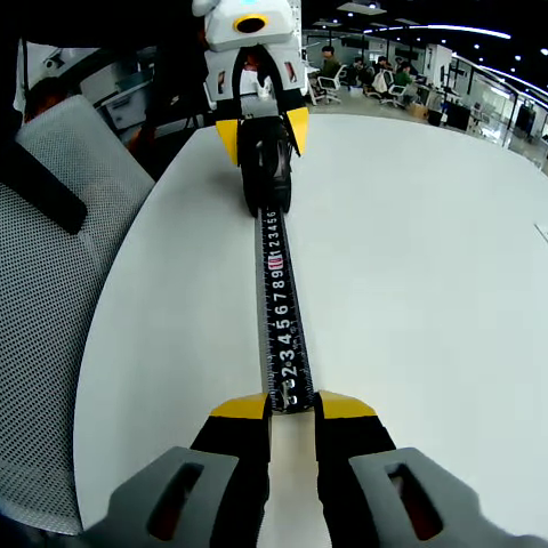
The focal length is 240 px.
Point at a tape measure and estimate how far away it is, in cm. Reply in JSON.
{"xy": [289, 368], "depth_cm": 12.6}
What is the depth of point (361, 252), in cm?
19.2
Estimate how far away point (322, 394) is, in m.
0.104
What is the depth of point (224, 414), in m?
0.080
